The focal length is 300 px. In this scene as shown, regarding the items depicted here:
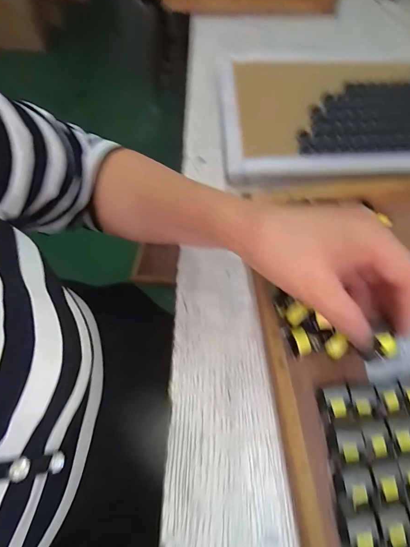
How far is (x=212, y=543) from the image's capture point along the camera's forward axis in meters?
0.21

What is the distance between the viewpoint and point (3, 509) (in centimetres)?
17.6

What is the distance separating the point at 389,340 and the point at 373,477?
0.325 ft

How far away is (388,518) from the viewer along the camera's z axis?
0.18 meters

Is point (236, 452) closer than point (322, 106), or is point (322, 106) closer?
point (236, 452)

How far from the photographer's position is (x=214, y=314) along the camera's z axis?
29.6cm

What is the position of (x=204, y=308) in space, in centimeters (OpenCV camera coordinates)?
(0.4, 3.6, 29.9)

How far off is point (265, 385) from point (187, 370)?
0.228ft

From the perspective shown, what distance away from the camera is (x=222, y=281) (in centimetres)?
31.1

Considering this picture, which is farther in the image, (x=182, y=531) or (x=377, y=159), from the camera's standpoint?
(x=377, y=159)

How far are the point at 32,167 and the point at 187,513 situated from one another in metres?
0.28

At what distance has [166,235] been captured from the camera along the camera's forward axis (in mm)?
269

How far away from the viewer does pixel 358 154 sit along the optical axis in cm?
34.6

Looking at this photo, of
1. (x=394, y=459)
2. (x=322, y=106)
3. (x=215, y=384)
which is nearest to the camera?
(x=394, y=459)

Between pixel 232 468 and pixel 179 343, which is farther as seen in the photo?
pixel 179 343

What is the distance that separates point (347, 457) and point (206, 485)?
107 millimetres

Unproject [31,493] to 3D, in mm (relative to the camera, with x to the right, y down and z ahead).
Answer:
(-97, 129, 188)

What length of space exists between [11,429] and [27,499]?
0.146 ft

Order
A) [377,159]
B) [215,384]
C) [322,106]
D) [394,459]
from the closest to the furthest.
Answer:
[394,459] → [215,384] → [377,159] → [322,106]

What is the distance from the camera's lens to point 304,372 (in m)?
0.25

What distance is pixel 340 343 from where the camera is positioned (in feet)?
0.80

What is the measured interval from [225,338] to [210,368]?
31 mm

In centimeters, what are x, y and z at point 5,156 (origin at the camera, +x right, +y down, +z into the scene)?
(-12.5, -7.5, 21.7)
